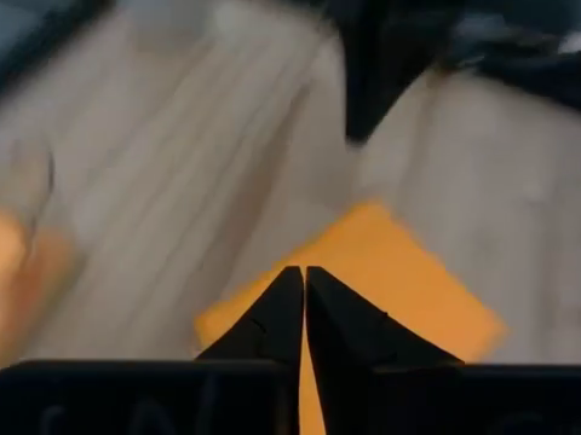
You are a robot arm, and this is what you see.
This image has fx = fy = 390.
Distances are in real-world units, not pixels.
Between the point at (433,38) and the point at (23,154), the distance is 318 millimeters.
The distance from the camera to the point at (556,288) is 332 millimeters.
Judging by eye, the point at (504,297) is 319 millimeters from the camera.
